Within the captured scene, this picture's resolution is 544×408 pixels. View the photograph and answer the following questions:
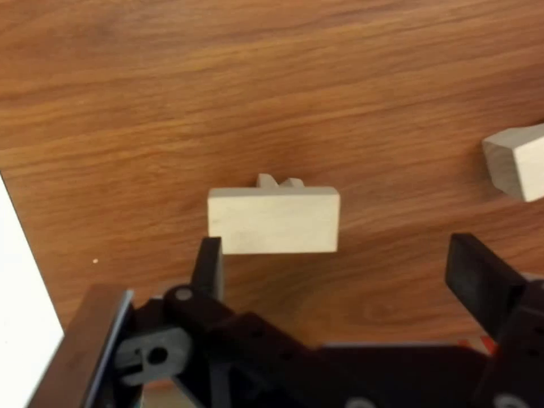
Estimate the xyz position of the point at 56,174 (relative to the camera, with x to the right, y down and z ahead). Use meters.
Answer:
(-0.119, -0.016, 0.227)

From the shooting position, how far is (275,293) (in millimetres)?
255

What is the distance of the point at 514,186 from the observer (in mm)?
209

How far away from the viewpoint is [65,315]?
25.5 centimetres

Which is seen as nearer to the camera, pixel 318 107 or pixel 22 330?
pixel 318 107

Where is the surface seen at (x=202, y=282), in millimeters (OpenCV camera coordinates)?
(-21, 23, 123)

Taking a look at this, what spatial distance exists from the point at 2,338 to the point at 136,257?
1101 millimetres

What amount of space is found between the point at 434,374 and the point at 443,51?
0.587ft

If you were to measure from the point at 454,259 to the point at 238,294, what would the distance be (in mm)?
136

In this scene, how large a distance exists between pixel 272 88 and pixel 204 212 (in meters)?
0.079

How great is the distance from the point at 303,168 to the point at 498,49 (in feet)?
0.382

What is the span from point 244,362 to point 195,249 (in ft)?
0.544

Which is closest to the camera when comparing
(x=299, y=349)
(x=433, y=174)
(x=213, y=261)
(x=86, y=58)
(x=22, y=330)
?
(x=299, y=349)

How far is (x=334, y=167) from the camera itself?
23.1 cm

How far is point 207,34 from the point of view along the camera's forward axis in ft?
0.683

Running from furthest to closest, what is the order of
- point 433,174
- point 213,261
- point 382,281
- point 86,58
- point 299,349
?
point 382,281 → point 433,174 → point 86,58 → point 213,261 → point 299,349

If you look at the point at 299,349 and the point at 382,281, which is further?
the point at 382,281

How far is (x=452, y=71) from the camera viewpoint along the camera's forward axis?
0.217 meters

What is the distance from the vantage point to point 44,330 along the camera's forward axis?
1091 mm

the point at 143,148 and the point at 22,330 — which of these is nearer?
the point at 143,148

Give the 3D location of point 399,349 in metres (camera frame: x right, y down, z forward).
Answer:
(0.029, 0.033, 0.095)

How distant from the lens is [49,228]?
237 mm

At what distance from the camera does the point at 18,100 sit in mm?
215
